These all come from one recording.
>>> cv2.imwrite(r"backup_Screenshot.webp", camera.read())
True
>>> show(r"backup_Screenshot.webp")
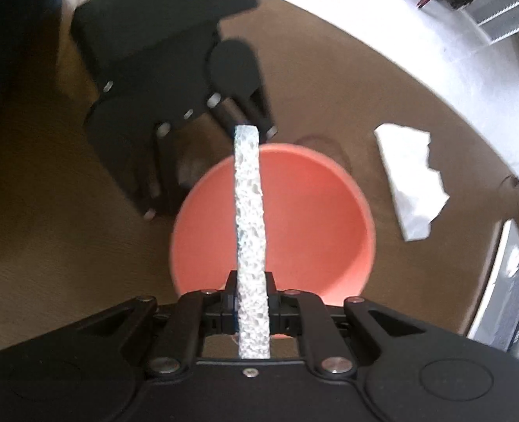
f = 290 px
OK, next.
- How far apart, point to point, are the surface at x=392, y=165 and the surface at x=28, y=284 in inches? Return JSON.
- {"result_in": 17.8}
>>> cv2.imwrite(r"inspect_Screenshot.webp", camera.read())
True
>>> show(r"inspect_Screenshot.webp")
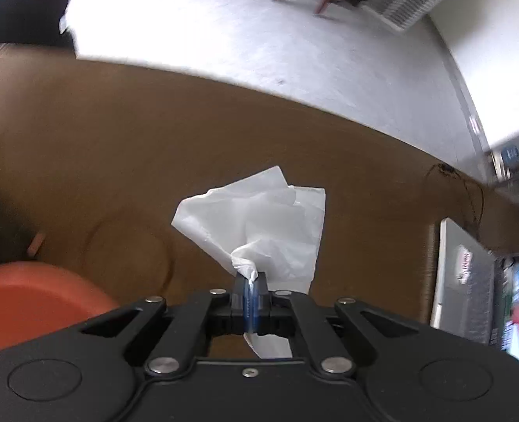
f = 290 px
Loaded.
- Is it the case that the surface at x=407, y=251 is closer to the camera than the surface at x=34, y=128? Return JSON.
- {"result": false}
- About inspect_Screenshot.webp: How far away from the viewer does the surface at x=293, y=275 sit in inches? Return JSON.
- {"result_in": 5.7}
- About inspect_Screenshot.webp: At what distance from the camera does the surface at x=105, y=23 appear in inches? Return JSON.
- {"result_in": 40.5}
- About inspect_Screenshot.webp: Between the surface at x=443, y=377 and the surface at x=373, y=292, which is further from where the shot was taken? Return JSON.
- {"result": "surface at x=373, y=292"}
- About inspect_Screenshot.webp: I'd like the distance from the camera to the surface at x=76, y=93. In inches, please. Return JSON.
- {"result_in": 9.4}
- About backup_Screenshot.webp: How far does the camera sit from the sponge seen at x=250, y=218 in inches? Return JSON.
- {"result_in": 4.5}
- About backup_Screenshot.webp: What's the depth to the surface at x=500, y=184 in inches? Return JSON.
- {"result_in": 18.7}
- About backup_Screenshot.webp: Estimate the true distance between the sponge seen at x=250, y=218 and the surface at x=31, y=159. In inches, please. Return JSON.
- {"result_in": 10.1}
